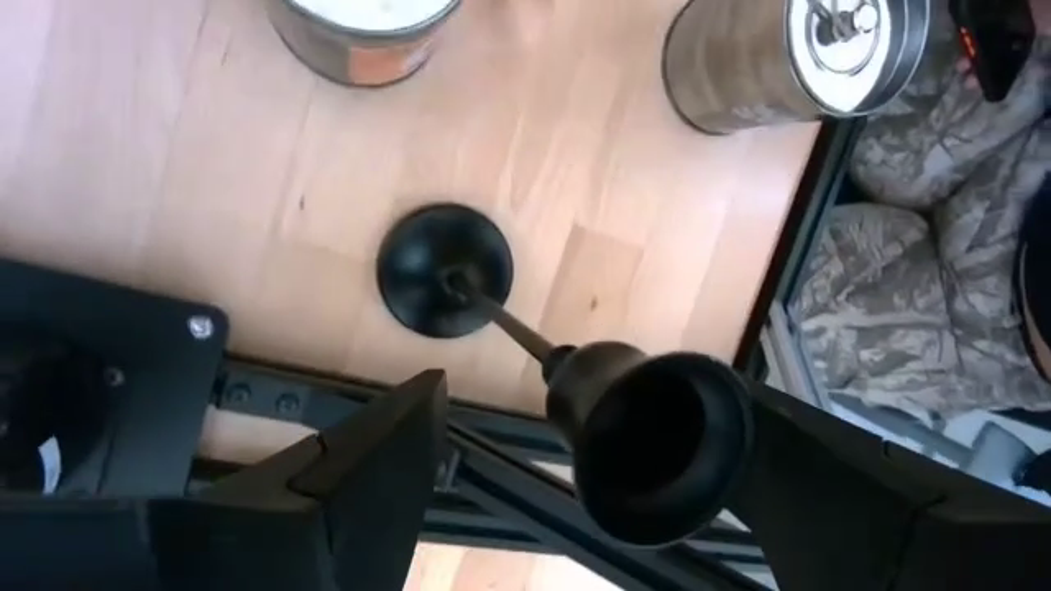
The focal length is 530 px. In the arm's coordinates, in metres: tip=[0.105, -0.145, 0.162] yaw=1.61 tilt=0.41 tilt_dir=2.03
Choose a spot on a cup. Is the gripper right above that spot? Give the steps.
Cup: pixel (657, 444)
Spot straight below the gripper: (579, 394)
Error right in the image ≈ 0.003 m
Error up in the image ≈ -0.001 m
Image right, in the arm's axes = (cos(yaw), sin(yaw)) = (cos(1.61), sin(1.61)) = (-0.039, 0.999)
Image up, in the arm's axes = (-sin(yaw), cos(yaw)) = (-0.999, -0.039)
Move = error right × image right + error up × image up = 0.003 × (-0.039, 0.999) + (-0.001) × (-0.999, -0.039) = (0.001, 0.003) m
Goal = tip + move = (0.105, -0.145) + (0.001, 0.003) = (0.106, -0.142) m
Distance to move = √(0.001² + 0.003²) = 0.003 m
Lined up (within 0.02 m)? 0.003 < 0.02, so yes
